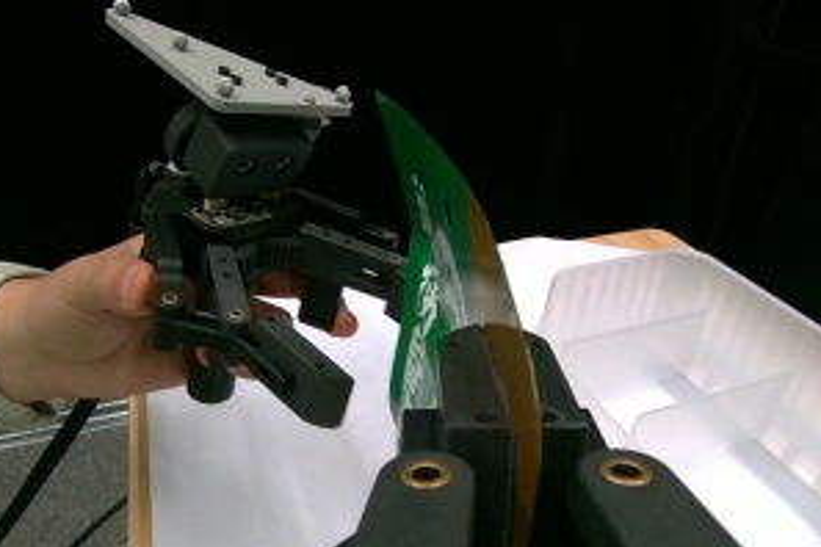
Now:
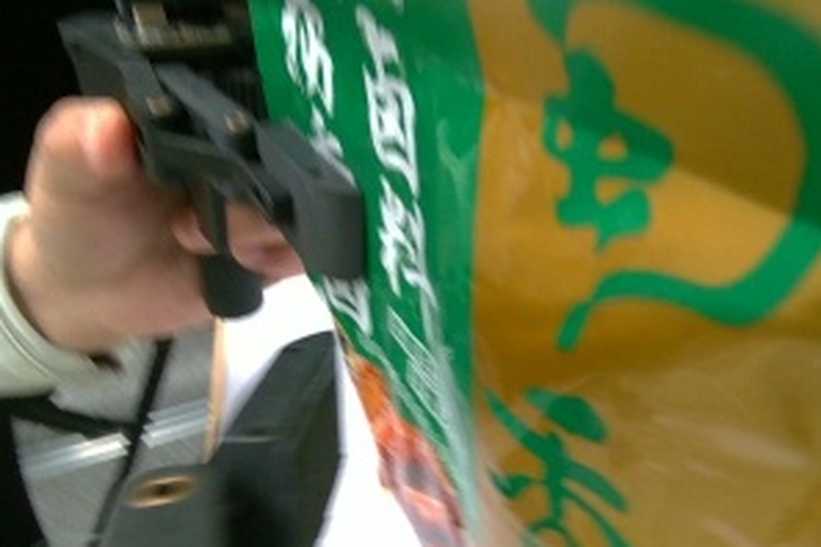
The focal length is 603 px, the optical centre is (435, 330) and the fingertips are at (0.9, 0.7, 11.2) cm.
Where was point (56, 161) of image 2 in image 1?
[83, 286]
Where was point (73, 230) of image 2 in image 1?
[72, 325]
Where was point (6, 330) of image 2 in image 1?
out of view
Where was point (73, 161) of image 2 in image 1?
[101, 292]
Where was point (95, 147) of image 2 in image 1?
[127, 294]
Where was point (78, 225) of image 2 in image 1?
[80, 324]
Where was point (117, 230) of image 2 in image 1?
[113, 333]
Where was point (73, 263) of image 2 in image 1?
[58, 345]
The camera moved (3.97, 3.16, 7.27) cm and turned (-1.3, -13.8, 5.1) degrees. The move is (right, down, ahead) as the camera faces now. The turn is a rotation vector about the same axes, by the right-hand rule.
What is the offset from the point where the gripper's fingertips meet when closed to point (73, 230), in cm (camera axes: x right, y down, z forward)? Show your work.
In image 1: (72, 325)
Lens distortion: small
With the camera's turn undone = (72, 325) rotated by (1.3, 13.8, -5.1) degrees = (248, 335)
Disparity in x = 248 - 73 = 175 px
Pixels from centre = 248 - 435 = -187 px
Depth = (focal length × move right - pixels from centre × move ahead) / disparity = (603 × 3.97 - (-187) × 7.27) / 175 = (2393.91 - (-1359.49)) / 175 = 3753.4 / 175 = 21.4 cm
Right of the camera ≈ -13.0 cm
Down from the camera ≈ -3.6 cm
Offset = (right, down, depth) - fingertips = (-13.0, -3.6, 21.4) - (0.9, 0.7, 11.2) = (-13.9, -4.3, 10.2) cm
Between the fingers? no
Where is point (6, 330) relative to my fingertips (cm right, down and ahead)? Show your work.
In image 1: out of view, so can't triangulate
Estimated depth ≈ 26.4 cm
Right of the camera ≈ -19.0 cm
Down from the camera ≈ 0.0 cm
Offset = (right, down, depth) - fingertips = (-19.0, 0.0, 26.4) - (0.9, 0.7, 11.2) = (-19.9, -0.7, 15.2) cm
Between the fingers? no
